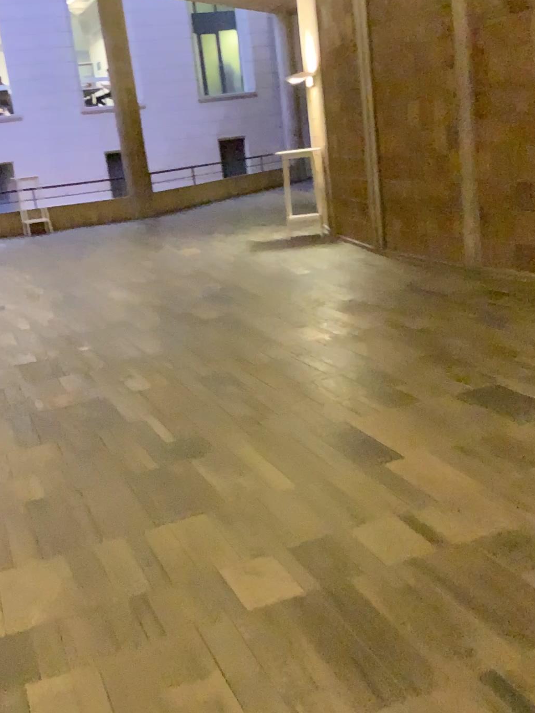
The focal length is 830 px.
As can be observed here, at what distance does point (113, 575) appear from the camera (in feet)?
9.58

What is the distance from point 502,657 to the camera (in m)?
2.21

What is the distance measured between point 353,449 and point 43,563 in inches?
56.9

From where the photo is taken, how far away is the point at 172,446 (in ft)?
13.4

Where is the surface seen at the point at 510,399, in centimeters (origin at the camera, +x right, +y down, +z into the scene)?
(124, 22, 424)

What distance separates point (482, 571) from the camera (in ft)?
8.69

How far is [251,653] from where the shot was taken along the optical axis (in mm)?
2369

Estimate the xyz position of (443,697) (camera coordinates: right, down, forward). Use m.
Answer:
(0.45, 0.86, 2.10)

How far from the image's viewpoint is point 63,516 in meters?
3.46

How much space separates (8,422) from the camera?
15.7 ft

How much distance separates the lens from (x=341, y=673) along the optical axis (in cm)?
224

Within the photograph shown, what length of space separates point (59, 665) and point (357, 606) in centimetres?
91

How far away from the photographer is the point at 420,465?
3530 millimetres

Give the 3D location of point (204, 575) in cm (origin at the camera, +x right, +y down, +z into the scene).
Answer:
(-22, 75, 284)
